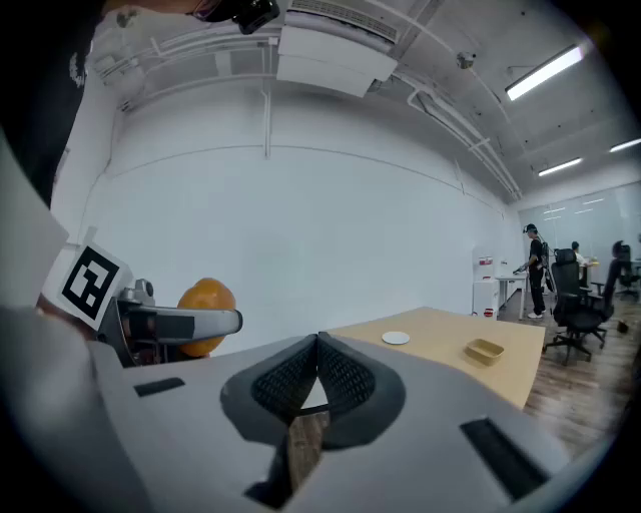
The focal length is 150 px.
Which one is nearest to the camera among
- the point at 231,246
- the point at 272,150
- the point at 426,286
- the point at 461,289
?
the point at 231,246

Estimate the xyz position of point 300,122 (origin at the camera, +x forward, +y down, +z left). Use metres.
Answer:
(1.072, -1.183, 0.176)

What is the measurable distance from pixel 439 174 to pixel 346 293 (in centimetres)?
185.3

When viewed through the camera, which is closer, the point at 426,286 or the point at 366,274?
the point at 366,274

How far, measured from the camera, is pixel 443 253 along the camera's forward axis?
1.323 m

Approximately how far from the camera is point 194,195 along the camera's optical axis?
0.825 meters

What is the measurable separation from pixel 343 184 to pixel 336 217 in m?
0.291

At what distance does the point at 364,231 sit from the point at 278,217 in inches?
24.46

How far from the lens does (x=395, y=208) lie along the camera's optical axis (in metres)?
1.208

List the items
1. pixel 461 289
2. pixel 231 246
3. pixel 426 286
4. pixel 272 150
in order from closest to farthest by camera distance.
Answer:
pixel 231 246 → pixel 272 150 → pixel 426 286 → pixel 461 289

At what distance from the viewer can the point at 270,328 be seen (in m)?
0.881

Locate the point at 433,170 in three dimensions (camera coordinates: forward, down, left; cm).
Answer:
(143.1, -103.7, -135.0)

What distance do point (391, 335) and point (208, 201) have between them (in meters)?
1.412

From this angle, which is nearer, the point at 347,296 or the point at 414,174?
the point at 347,296

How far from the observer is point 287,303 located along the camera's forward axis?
924mm

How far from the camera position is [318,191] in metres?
1.048

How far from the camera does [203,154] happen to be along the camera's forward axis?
0.849 m

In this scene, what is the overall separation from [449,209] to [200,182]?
243.3 centimetres

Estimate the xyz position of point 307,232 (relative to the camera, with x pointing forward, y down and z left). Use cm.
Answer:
(99.9, -16.0, 8.6)

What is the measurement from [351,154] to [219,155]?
3.469 feet

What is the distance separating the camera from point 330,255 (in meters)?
1.023

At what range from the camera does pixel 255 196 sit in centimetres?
93.3

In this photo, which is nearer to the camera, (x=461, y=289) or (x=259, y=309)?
(x=259, y=309)
